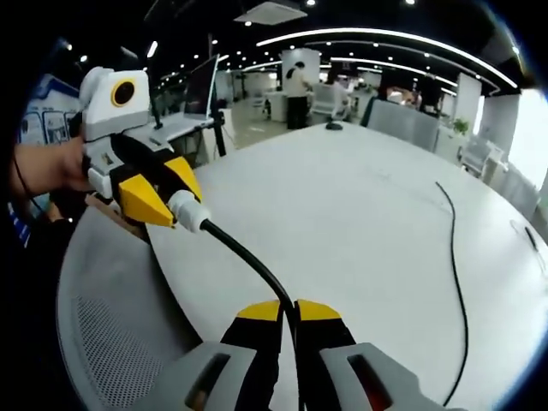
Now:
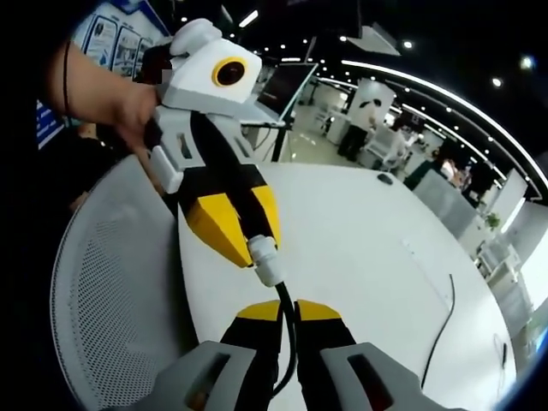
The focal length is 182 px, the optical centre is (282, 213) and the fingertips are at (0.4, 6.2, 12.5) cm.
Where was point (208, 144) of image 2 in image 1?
[125, 149]
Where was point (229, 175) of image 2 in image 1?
[143, 161]
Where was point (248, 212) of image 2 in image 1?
[163, 180]
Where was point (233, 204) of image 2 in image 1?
[148, 179]
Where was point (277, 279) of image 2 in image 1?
[198, 218]
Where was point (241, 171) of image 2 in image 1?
[154, 156]
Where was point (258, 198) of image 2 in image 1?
[170, 167]
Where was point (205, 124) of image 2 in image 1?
[121, 139]
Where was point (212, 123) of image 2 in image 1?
[128, 136]
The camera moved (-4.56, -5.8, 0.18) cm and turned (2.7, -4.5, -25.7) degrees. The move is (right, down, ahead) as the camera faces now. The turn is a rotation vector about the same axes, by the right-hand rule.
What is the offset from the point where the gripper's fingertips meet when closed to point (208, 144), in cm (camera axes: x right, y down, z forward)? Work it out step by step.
Same point in image 1: (125, 149)
Lens distortion: too large to triangulate
Depth by eye ≈ 14.0 cm
Right of the camera ≈ -6.4 cm
Down from the camera ≈ -6.0 cm
From the fingertips = (right, down, depth) − fingertips = (-6.4, -6.0, 14.0) − (0.4, 6.2, 12.5) = (-6.8, -12.2, 1.5) cm
If I closed now, would that point be between the fingertips? no
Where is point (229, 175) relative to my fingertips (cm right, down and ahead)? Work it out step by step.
Same point in image 1: (143, 161)
Lens distortion: too large to triangulate
Depth by eye ≈ 13.7 cm
Right of the camera = (x − centre x) × depth ÷ focal length = (229 − 282) × 13.7 ÷ 182 = -4.0 cm
Down from the camera = (y − centre y) × depth ÷ focal length = (175 − 213) × 13.7 ÷ 182 = -2.9 cm
From the fingertips = (right, down, depth) − fingertips = (-4.0, -2.9, 13.7) − (0.4, 6.2, 12.5) = (-4.4, -9.1, 1.2) cm
If I closed now, would that point be between the fingertips? no
